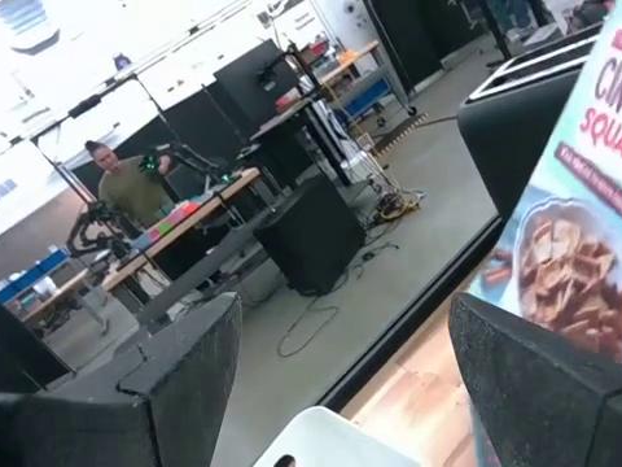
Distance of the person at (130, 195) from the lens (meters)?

2.95 m

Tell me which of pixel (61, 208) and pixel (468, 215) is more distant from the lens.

Pixel (61, 208)

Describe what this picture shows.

A tilted view from between two dark gripper fingers shows a cereal box and a white container in the foreground, with a workshop behind where a person stands at a table with robot arms.

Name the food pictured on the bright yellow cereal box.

The cereal box is light teal rather than yellow, and it pictures a bowl of brown cereal squares.

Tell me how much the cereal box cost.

I can't tell the cereal box's price from the photo.

